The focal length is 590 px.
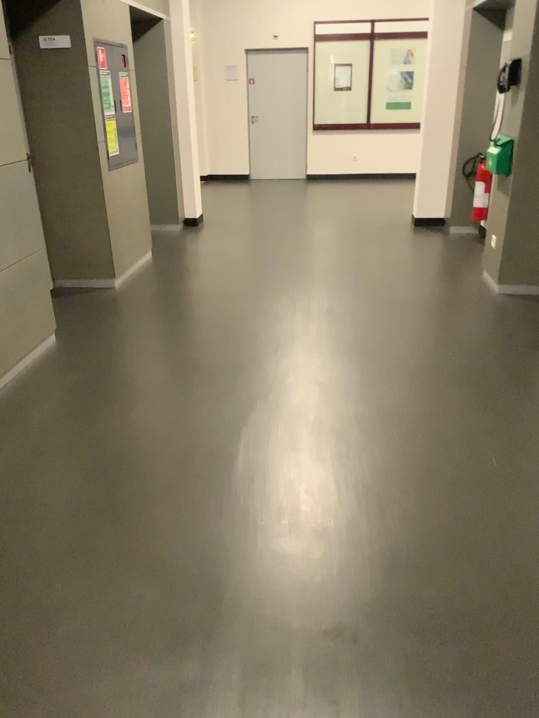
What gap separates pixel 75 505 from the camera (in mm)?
2252

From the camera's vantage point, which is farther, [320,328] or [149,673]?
[320,328]

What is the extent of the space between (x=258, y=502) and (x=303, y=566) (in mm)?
370

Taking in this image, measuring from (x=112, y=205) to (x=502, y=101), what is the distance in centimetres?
303

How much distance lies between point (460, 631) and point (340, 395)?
1440 mm

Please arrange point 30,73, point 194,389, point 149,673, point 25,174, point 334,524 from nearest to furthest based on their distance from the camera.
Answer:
1. point 149,673
2. point 334,524
3. point 194,389
4. point 25,174
5. point 30,73

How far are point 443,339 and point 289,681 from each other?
2495 millimetres

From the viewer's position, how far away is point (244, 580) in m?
1.88

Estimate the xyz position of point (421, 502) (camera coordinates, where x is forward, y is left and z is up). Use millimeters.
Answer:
(2238, -575, -568)

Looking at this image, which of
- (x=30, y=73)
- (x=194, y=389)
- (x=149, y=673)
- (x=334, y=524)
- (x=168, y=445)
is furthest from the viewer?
(x=30, y=73)

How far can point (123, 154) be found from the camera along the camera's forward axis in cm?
485

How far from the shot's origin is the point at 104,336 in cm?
379

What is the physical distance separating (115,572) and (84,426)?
99cm

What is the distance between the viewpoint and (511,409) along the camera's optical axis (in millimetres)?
2863

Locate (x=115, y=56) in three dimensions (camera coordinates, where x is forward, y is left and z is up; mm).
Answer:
(4543, 1170, 2255)

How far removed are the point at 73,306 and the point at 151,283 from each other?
68cm

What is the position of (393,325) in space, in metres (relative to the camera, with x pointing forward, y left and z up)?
(3.86, -0.81, 0.17)

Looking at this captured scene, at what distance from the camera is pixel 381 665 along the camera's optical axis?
5.26ft

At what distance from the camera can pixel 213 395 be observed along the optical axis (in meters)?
3.03

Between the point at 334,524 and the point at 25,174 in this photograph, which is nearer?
the point at 334,524

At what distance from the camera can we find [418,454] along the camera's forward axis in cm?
253

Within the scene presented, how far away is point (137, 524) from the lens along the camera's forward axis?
2141mm

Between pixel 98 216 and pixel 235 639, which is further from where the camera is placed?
pixel 98 216
